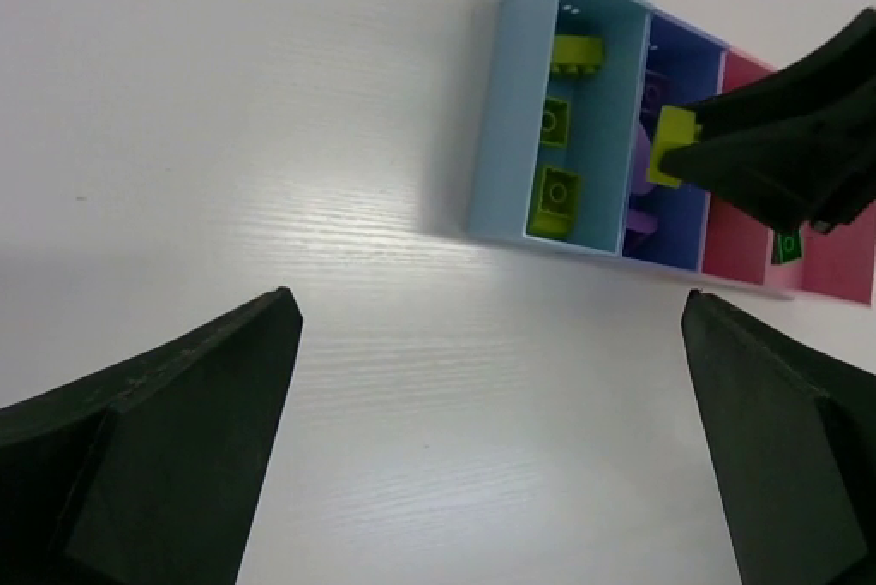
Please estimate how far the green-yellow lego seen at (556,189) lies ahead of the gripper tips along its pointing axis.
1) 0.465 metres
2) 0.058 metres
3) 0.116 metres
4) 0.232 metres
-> 4) 0.232 metres
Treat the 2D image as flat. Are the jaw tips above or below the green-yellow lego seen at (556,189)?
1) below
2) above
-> 1) below
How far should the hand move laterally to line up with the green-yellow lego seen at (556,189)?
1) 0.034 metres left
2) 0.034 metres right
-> 2) 0.034 metres right
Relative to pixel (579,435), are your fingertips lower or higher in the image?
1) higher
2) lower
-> 1) higher
